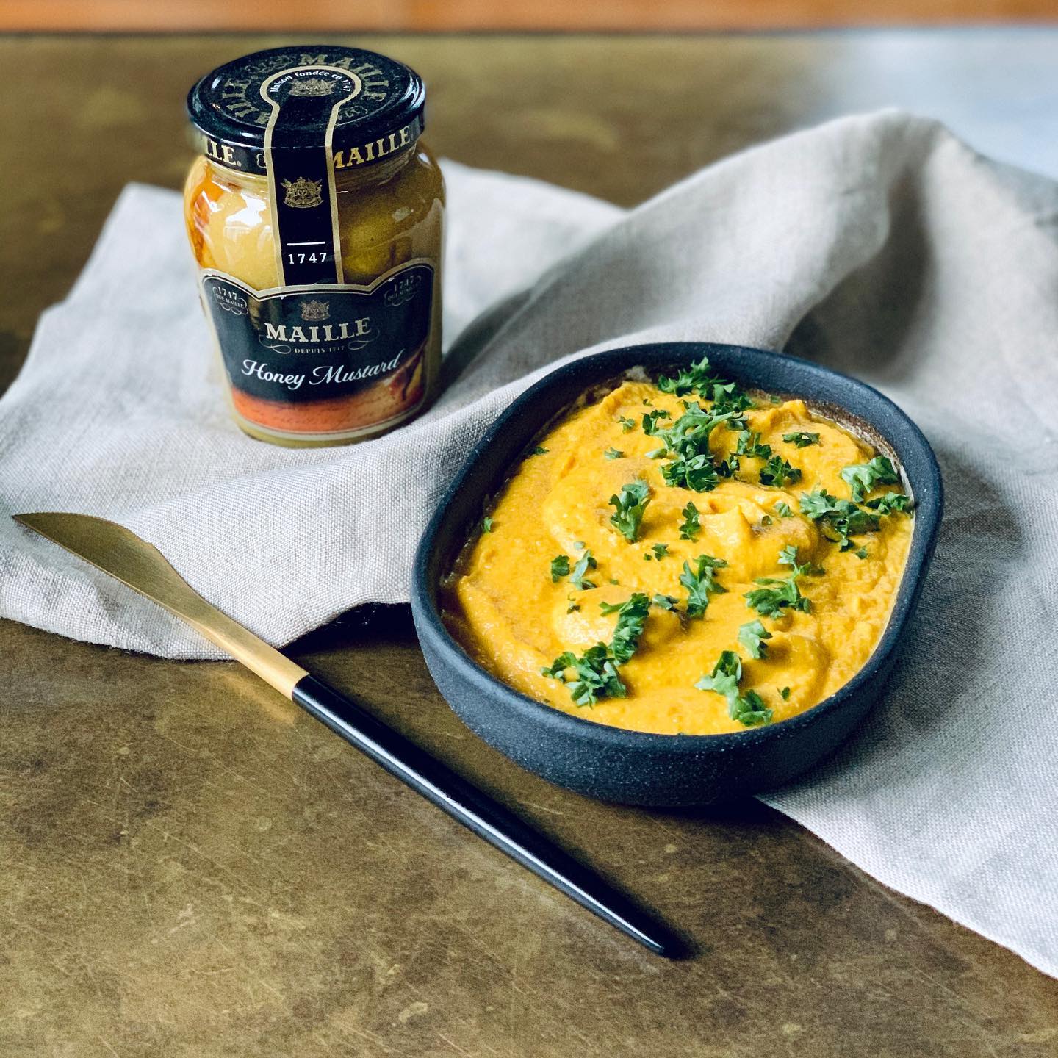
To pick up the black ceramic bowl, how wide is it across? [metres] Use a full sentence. In reality, the black ceramic bowl is 0.121 m wide.
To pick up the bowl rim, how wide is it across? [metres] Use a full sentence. In reality, the bowl rim is 0.129 m wide.
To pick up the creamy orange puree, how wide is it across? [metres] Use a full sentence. In reality, the creamy orange puree is 0.110 m wide.
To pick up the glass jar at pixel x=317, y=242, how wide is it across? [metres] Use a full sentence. In reality, the glass jar at pixel x=317, y=242 is 0.067 m wide.
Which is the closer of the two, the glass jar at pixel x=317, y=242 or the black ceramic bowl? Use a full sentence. In the depth comparison of the glass jar at pixel x=317, y=242 and the black ceramic bowl, the closer one is the black ceramic bowl.
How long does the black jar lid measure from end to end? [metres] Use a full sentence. The physical length of the black jar lid comes to roughly 0.063 m.
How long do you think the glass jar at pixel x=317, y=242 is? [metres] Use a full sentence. The estimated length of the glass jar at pixel x=317, y=242 is 0.107 m.
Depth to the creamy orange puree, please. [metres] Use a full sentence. Along the camera's viewing axis, the creamy orange puree is 0.494 m out.
